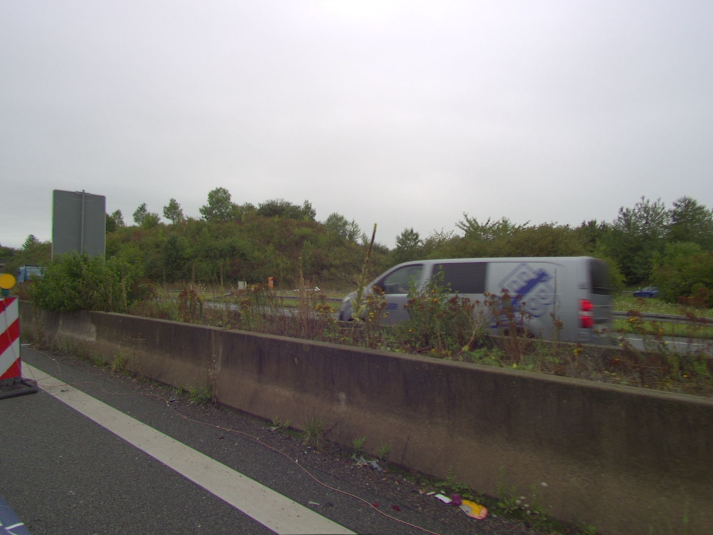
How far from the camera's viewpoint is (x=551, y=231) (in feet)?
113

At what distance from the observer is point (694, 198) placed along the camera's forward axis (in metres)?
59.2

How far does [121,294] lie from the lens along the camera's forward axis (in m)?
8.47

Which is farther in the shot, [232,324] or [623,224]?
[623,224]

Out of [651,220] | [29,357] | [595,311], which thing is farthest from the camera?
[651,220]

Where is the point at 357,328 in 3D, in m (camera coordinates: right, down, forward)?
(0.00, 0.84, 6.37)

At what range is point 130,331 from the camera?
21.9 feet

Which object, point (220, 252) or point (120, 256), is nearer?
point (120, 256)

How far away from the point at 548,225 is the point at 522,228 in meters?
3.13

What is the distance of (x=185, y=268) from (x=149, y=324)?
2627 inches

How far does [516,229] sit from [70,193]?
112 ft

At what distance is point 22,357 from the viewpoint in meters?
7.81

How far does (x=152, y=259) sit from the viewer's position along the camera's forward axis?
69937 mm

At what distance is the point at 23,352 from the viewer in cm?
824

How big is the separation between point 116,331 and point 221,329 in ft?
6.32

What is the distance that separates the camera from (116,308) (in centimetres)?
850

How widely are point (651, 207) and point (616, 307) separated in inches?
2788

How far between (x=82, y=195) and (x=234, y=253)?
6225 centimetres

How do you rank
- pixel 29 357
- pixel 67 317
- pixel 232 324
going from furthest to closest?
pixel 67 317 > pixel 29 357 > pixel 232 324

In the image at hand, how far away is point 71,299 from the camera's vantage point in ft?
26.6

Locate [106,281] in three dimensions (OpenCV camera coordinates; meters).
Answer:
(-4.84, 0.27, 8.33)

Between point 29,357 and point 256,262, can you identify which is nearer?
point 29,357

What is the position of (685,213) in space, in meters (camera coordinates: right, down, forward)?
(41.86, -6.68, 59.35)
